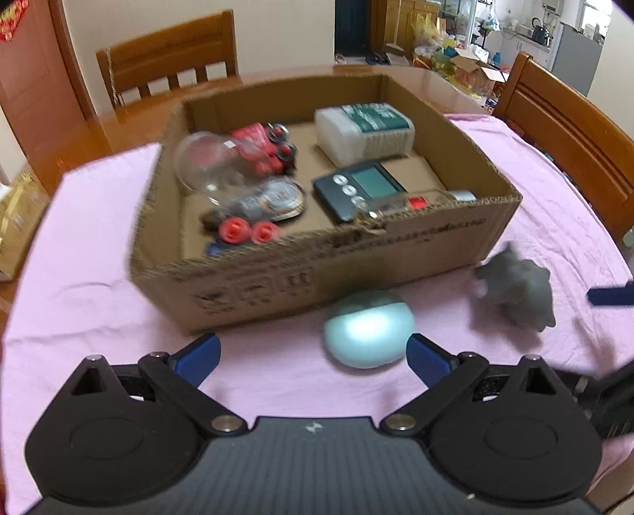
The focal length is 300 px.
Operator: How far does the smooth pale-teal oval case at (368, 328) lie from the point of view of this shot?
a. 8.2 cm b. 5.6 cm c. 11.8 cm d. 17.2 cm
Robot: d
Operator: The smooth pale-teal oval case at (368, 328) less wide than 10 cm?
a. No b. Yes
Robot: b
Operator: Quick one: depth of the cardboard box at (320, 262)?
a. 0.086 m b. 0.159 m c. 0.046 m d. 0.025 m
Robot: b
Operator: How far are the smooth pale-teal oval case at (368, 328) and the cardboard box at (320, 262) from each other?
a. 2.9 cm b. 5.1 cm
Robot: b
